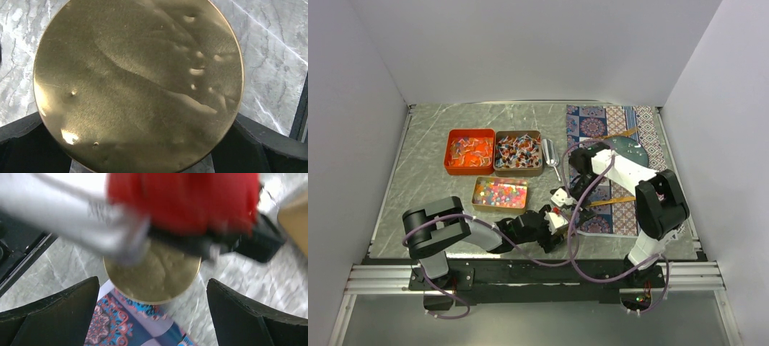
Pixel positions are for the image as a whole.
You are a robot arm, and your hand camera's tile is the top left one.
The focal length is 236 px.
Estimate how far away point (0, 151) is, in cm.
7.0
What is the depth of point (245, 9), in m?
0.167
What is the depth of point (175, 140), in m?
0.083
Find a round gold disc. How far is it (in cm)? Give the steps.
Pixel: (138, 77)
Endpoints: (65, 150), (212, 4)
Size in pixels = √((212 - 65)² + (150 - 4)²) = 207 px
Actual size ≈ 7.8 cm
Distance = focal length × actual size / size in pixels = 236 × 7.8 / 207 = 8.9 cm
